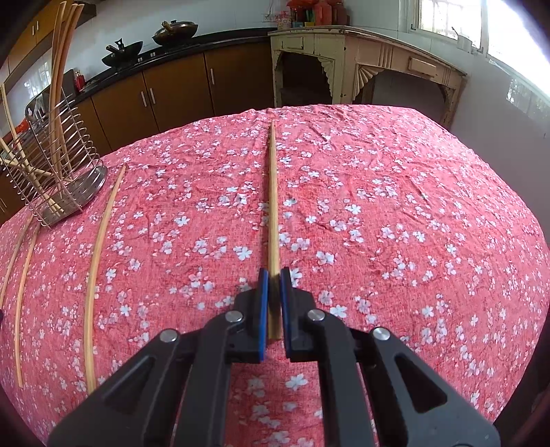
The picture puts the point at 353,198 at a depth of 16.8 cm.
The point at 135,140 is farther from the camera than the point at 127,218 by 88.8 cm.
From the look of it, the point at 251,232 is 14.8 cm from the camera.
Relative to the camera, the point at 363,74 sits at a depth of 48.4 cm.
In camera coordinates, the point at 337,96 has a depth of 54.9 cm.
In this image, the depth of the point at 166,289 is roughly 12.1 cm.
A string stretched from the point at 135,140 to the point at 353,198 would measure 138.8 cm.
